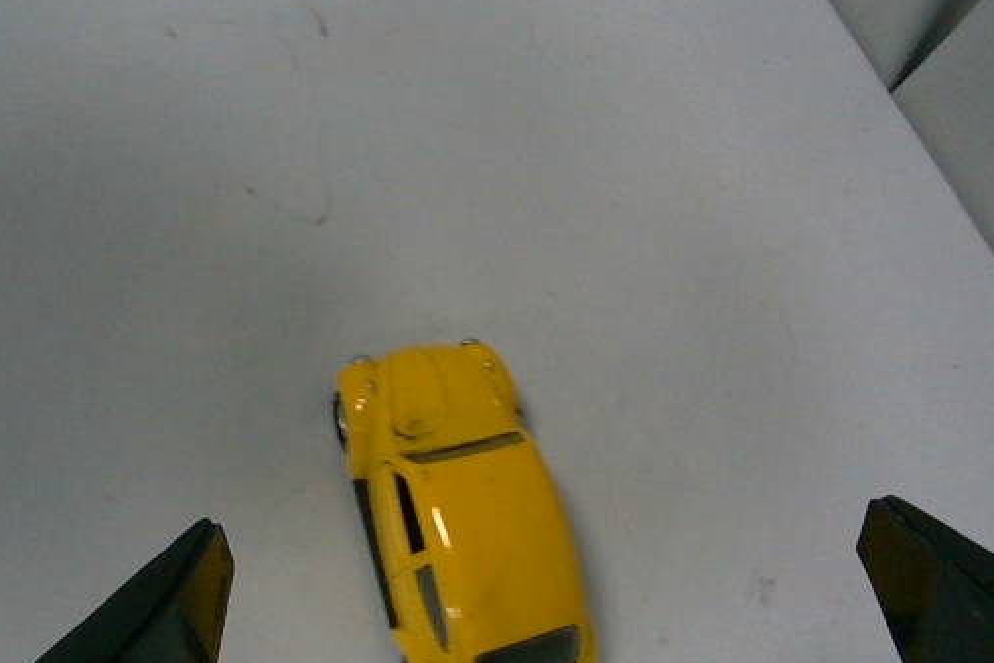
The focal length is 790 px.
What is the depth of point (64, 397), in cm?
20.5
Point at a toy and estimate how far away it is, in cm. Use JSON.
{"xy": [464, 547], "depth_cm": 17.4}
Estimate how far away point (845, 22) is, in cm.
36.3
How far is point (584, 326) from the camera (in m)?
0.259
